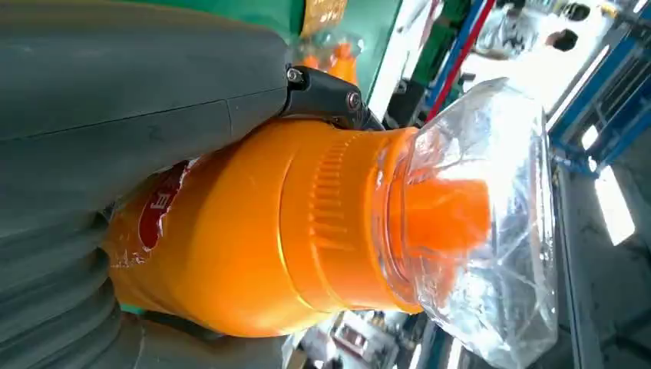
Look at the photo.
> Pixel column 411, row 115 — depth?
~116.0 cm.
